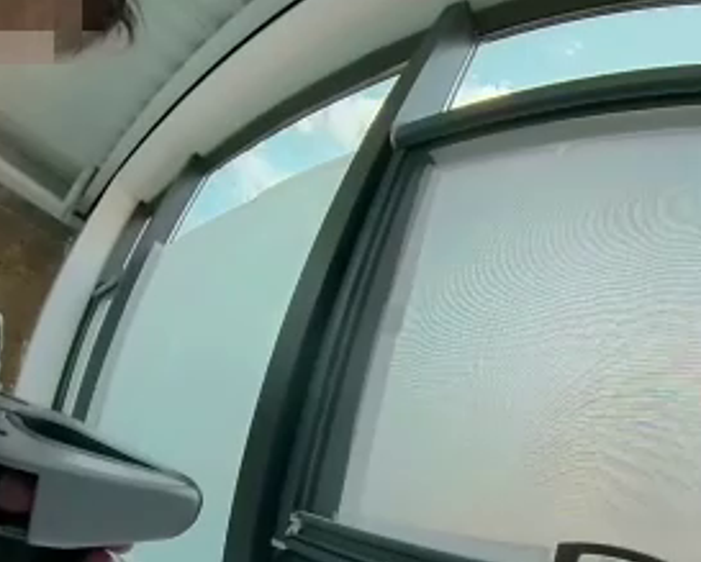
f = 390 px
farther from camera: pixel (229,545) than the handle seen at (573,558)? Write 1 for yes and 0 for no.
1
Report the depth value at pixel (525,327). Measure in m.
0.509m
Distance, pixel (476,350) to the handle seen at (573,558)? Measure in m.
0.323m
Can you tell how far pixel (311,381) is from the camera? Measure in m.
0.628m
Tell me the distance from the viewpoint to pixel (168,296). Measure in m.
1.637m
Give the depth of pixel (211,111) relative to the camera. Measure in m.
2.017m
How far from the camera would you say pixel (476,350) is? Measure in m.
0.545m
